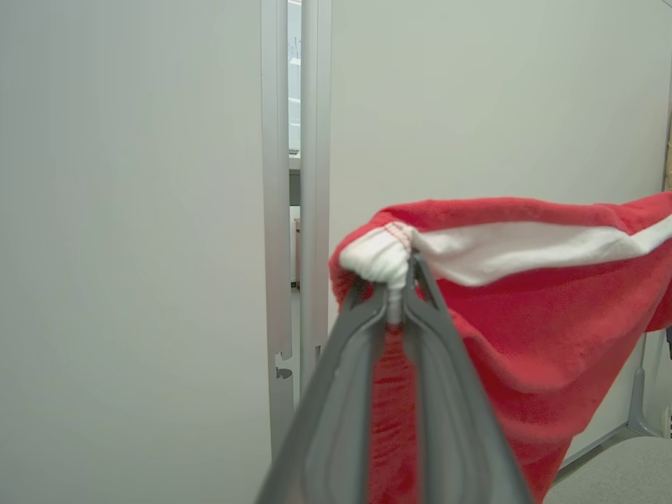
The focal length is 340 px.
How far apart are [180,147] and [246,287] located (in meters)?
0.178

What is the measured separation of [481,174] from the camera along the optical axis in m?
0.569

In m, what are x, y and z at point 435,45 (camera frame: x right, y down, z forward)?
(0.156, -0.327, 0.508)

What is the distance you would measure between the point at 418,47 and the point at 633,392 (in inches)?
42.69

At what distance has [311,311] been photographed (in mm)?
475

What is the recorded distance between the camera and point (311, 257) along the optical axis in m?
0.466

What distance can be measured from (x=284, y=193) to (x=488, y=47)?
443mm

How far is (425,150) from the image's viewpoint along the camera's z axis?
20.49 inches

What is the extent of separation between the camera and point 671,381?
83.9 cm

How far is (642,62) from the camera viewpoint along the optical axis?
0.731 metres

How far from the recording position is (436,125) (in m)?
0.524

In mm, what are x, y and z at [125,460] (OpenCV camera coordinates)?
(-240, 239, 417)

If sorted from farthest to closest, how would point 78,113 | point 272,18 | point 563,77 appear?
point 563,77, point 272,18, point 78,113

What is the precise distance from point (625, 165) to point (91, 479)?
3.723ft

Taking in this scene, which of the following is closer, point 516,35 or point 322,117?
point 322,117

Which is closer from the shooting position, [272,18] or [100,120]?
[100,120]

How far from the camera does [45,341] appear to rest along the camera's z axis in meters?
0.376
